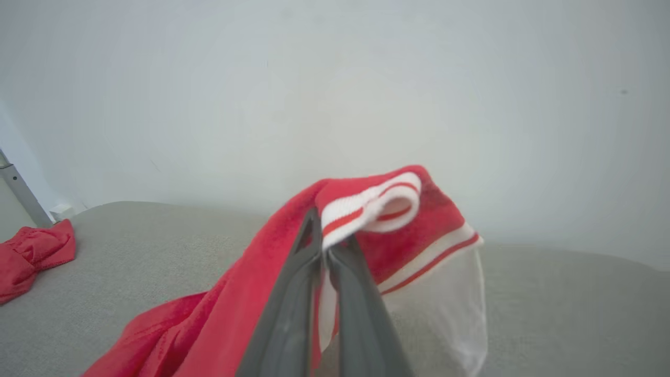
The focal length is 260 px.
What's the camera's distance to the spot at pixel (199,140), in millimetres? Approximately 518 millimetres.
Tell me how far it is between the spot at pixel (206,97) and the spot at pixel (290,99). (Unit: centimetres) Estimated: 16.9 centimetres.
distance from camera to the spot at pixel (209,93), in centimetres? I'd say 46.3 centimetres.
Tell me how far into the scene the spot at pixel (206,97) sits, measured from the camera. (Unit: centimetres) It's roughly 46.7 centimetres from the lens.
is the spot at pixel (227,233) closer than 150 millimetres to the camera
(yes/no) No
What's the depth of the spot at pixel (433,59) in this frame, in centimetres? Its depth is about 35.2 centimetres.
